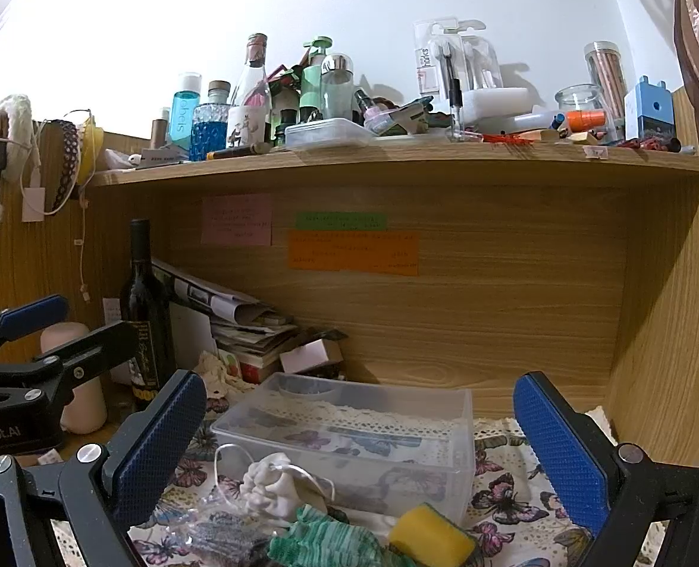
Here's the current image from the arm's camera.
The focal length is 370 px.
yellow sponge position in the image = x=431, y=536
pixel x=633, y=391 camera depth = 36.1 centimetres
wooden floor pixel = no wooden floor visible
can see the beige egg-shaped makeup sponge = no
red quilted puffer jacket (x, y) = red quilted puffer jacket not found
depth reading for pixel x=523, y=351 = 49.6 centimetres
